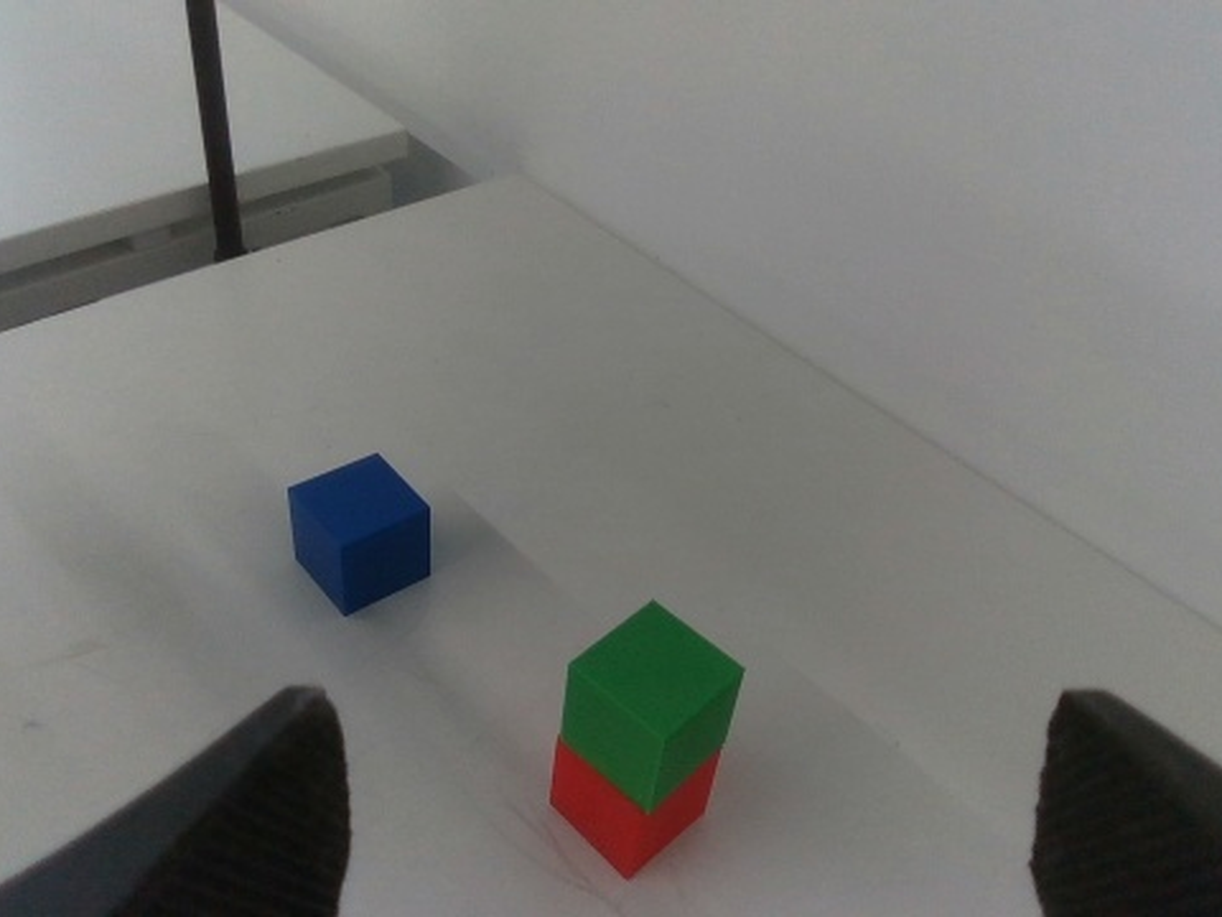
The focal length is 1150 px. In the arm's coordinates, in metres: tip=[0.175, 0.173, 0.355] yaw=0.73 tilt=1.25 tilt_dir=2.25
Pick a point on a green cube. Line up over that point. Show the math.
Green cube: pixel (653, 683)
Where the gripper would land: below the image
Offset right in the image ≈ 0.032 m
Offset up in the image ≈ 0.221 m
Image right, in the arm's axes = (cos(yaw), sin(yaw)) = (cos(0.73), sin(0.73)) = (0.745, 0.667)
Image up, in the arm's axes = (-sin(yaw), cos(yaw)) = (-0.667, 0.745)
Move = offset right × image right + offset up × image up = 0.032 × (0.745, 0.667) + 0.221 × (-0.667, 0.745) = (-0.124, 0.186) m
Goal = tip + move = (0.175, 0.173) + (-0.124, 0.186) = (0.051, 0.359) m
Distance to move = √((-0.124)² + 0.186²) = 0.224 m
Lined up before the move (within 0.02 m)? 0.224 ≥ 0.02, so no
